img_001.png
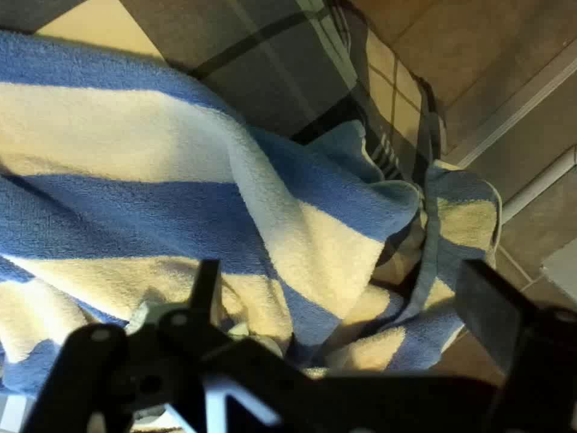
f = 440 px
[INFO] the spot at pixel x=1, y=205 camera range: 27 cm
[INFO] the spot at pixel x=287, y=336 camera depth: 33 cm
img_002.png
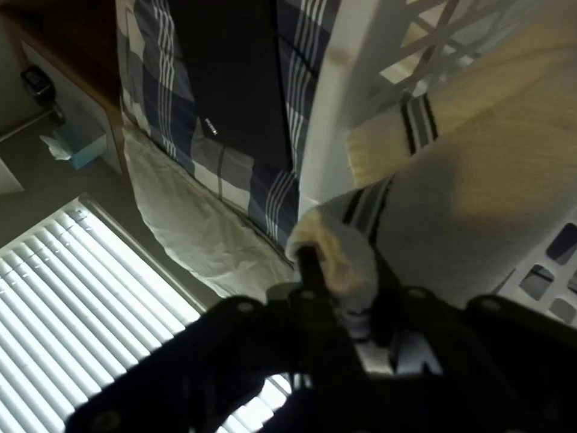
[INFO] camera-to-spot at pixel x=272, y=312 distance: 13 cm
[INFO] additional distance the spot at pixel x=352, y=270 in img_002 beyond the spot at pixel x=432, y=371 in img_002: 4 cm
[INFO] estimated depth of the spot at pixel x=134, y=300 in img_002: 131 cm
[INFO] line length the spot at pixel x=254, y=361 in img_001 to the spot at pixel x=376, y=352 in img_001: 33 cm
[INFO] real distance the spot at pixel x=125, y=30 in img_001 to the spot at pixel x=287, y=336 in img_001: 24 cm
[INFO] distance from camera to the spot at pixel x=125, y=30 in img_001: 29 cm
